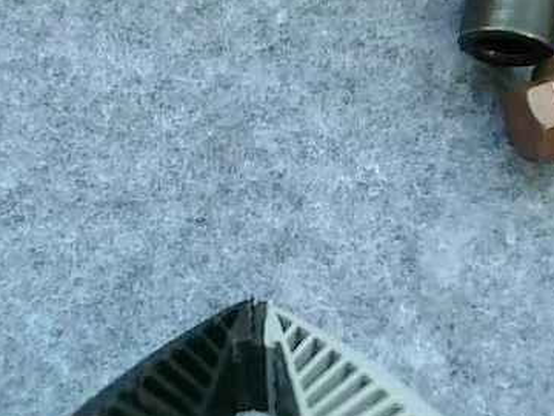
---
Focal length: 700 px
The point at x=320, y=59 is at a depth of 0.127 m.
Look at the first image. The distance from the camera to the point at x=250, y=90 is 0.127 m.
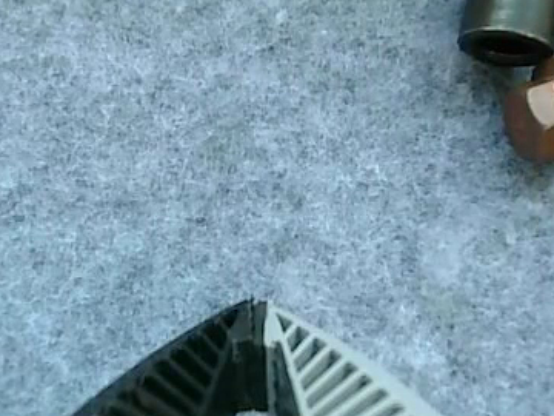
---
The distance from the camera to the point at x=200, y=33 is 0.128 m.
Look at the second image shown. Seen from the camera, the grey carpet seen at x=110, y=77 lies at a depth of 0.128 m.
